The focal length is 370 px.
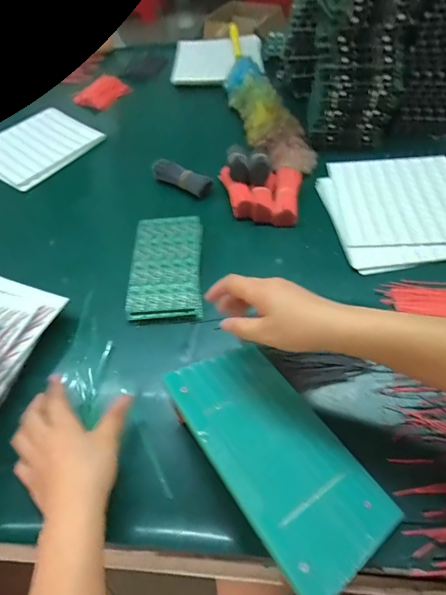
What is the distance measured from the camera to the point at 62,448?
0.36 m

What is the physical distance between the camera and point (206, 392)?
0.40 meters

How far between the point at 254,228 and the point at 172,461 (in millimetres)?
376

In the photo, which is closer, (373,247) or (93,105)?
(373,247)

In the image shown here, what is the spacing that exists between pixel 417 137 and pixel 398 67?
18.0cm

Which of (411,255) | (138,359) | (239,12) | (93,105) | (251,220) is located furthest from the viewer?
(239,12)

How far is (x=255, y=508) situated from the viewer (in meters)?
0.32

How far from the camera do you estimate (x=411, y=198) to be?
62.4 cm

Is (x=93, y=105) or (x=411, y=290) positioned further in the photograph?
(x=93, y=105)

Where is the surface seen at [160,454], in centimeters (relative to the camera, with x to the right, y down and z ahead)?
(-7.2, 18.1, 42.3)

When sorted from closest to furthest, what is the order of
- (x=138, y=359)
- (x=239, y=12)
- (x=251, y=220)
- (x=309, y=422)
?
(x=309, y=422)
(x=138, y=359)
(x=251, y=220)
(x=239, y=12)

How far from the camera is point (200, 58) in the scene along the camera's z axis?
921 millimetres

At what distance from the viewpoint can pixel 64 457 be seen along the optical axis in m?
0.35

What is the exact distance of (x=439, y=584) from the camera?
0.34 meters

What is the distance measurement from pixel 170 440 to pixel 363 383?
245mm

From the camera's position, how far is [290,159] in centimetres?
67.6

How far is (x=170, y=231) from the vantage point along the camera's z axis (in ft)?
1.99

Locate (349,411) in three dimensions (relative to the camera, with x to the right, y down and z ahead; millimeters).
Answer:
(153, 138, 442)

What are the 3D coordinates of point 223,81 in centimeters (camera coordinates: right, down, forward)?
(0.2, -50.1, 84.9)

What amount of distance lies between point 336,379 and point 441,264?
26.0 centimetres

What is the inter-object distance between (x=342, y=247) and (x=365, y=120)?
0.28 m

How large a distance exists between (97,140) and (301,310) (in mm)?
683

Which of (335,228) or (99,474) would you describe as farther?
(335,228)
